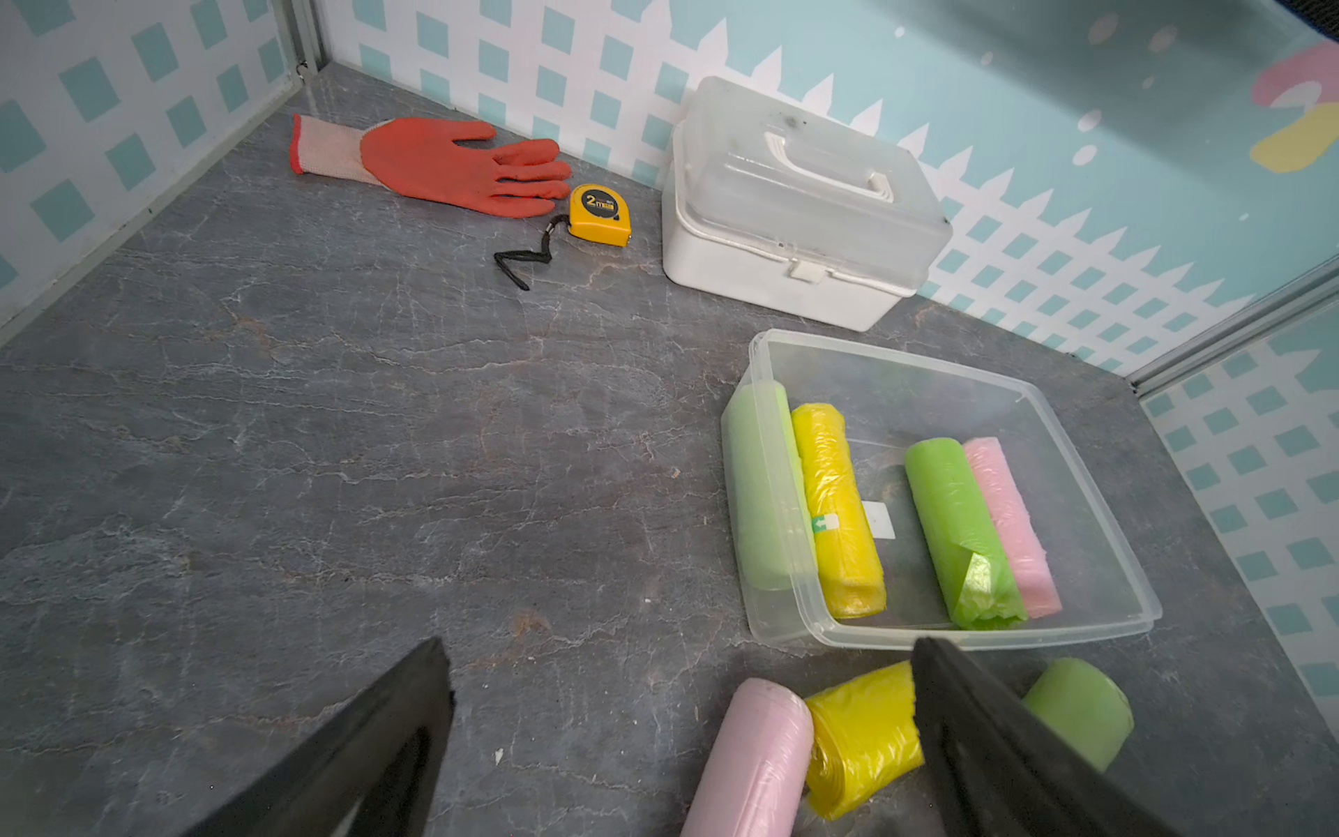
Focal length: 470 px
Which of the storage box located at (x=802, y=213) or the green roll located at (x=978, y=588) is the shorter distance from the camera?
the green roll
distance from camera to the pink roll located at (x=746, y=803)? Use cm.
approximately 22.5 cm
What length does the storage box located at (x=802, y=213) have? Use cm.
approximately 26.4 cm
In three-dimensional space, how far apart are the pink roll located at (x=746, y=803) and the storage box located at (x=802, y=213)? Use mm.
approximately 390 mm
